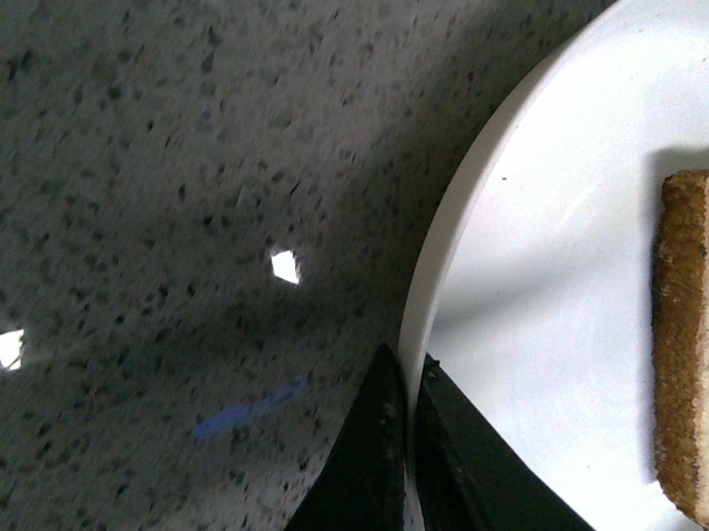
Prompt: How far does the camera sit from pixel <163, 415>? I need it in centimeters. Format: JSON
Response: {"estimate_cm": 9.2}

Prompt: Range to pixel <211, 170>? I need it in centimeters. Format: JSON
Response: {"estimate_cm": 8.9}

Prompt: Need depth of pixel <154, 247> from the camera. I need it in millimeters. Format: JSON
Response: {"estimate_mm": 87}

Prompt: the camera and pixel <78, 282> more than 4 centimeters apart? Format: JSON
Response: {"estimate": true}

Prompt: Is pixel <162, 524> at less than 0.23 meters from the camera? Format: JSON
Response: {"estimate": true}

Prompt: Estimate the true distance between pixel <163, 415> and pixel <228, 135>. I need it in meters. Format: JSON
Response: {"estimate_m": 0.054}

